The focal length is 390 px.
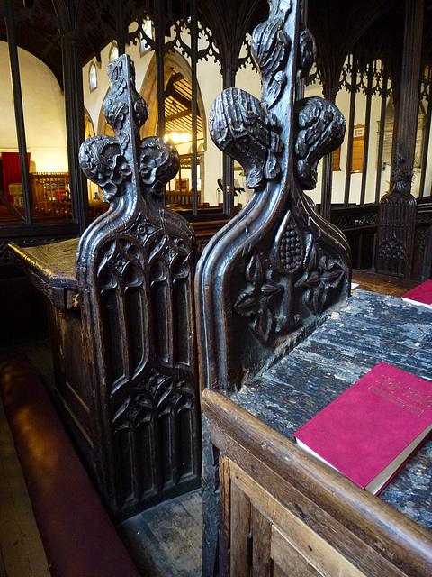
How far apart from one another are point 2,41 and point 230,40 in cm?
1125

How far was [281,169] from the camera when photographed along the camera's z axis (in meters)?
0.89

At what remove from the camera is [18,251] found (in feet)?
7.23

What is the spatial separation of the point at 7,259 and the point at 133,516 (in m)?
2.68

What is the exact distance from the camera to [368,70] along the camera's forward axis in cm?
629

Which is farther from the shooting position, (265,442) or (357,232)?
(357,232)

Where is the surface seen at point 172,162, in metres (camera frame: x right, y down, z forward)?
(-0.18, -0.51, 1.58)

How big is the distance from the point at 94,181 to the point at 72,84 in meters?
2.93

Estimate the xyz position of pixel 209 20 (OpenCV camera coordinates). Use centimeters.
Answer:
(-8, -316, 460)

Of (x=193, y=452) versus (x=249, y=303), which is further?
(x=193, y=452)

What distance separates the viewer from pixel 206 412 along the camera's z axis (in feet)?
2.99

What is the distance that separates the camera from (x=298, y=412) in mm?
776

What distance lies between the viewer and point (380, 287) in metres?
2.16

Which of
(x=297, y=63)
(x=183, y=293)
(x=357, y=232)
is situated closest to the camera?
(x=297, y=63)

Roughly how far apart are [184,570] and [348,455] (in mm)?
1360

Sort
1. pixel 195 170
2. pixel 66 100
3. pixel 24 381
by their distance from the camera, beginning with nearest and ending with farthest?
pixel 24 381 < pixel 66 100 < pixel 195 170

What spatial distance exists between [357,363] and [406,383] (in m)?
0.12

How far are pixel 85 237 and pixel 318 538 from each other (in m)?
1.24

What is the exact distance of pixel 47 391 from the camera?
2.71 meters

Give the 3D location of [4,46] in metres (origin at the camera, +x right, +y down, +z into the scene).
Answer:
(-6.75, -7.73, 12.47)

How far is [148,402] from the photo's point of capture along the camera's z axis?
71.6 inches

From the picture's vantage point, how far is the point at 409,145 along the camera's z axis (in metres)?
4.10
